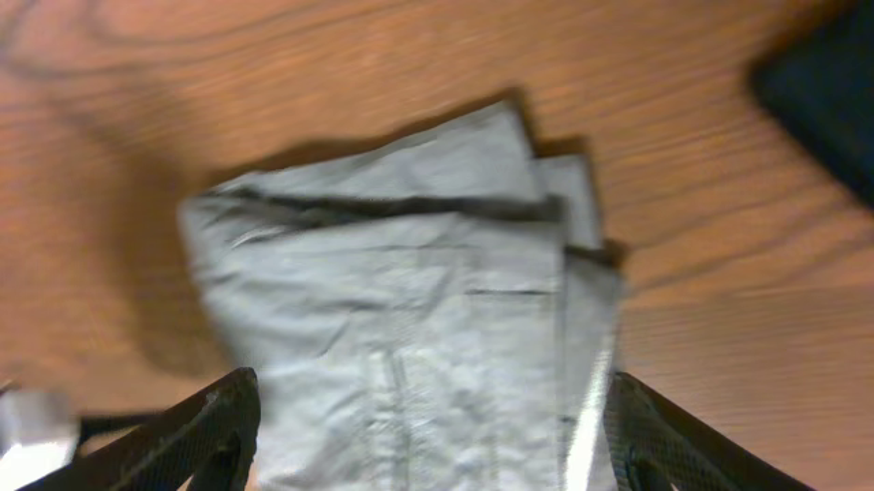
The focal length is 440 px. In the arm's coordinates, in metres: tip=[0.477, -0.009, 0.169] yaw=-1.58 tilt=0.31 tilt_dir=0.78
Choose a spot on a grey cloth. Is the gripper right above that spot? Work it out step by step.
Grey cloth: pixel (411, 313)
Where the gripper would land: (498, 248)
Error right in the picture ≈ -0.052 m
Error up in the picture ≈ -0.043 m
Picture right, in the arm's axes = (cos(yaw), sin(yaw)) = (cos(-1.58), sin(-1.58)) = (-0.009, -1.000)
Picture up, in the arm's axes = (-sin(yaw), cos(yaw)) = (1.000, -0.009)
Move = error right × picture right + error up × picture up = -0.052 × (-0.009, -1.000) + (-0.043) × (1.000, -0.009) = (-0.043, 0.052) m
New position = tip + move = (0.477, -0.009) + (-0.043, 0.052) = (0.434, 0.043) m
Distance to move = √((-0.043)² + 0.052²) = 0.067 m
Lined up (within 0.02 m)? 0.067 ≥ 0.02, so no
